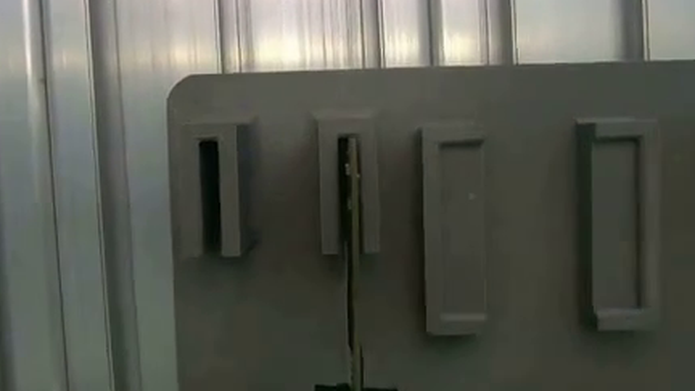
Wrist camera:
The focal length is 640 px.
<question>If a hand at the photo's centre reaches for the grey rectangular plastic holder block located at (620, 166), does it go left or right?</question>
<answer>Right</answer>
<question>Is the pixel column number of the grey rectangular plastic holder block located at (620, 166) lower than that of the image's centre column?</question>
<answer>No</answer>
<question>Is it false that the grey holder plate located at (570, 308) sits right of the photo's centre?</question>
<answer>No</answer>
